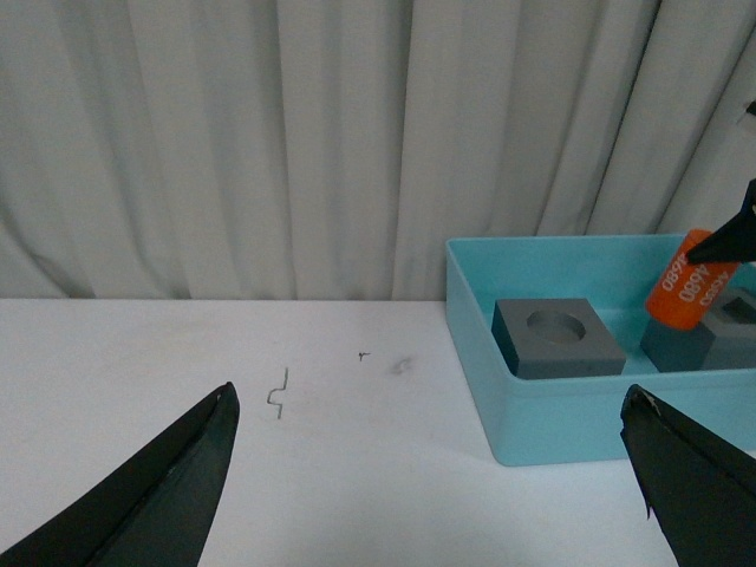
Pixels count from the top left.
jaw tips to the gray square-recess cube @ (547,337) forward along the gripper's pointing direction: 27 cm
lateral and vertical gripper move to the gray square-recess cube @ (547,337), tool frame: Right by 15 cm, down by 18 cm
